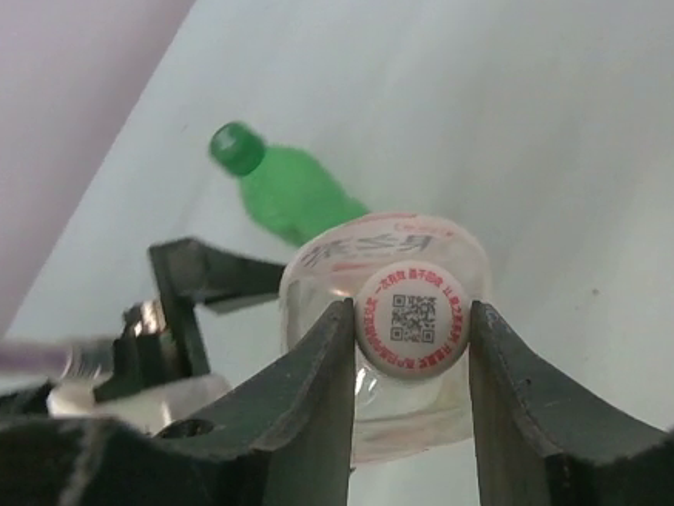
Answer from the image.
Would a robot that picked up the green bottle seen at x=290, y=193 and carried it to the white bottle cap seen at x=414, y=307 need to move it farther from the camera or closer to the camera?
Answer: Closer
In the photo, does the green bottle seen at x=290, y=193 lie right or left of the white bottle cap seen at x=414, y=307?
Answer: Left
To end up at the green cap seen at x=235, y=145, does the white bottle cap seen at x=414, y=307 have to move farther from the camera or closer to it?
Answer: Farther
Is the green cap seen at x=235, y=145 narrow enough to grasp if the fingers open to 2 inches? Reply YES or NO.
Answer: YES
Seen in the photo, is the green cap seen at x=235, y=145 positioned left or right of the white bottle cap seen at x=414, y=307?
Answer: Left
To get to the white bottle cap seen at x=414, y=307, does the green cap seen at x=235, y=145 need to travel up or down in the frame?
Answer: Down
Considering only the image's vertical axis, to reach the green bottle seen at x=290, y=193, which way does the white bottle cap seen at x=414, y=307 need to move?
Answer: Up
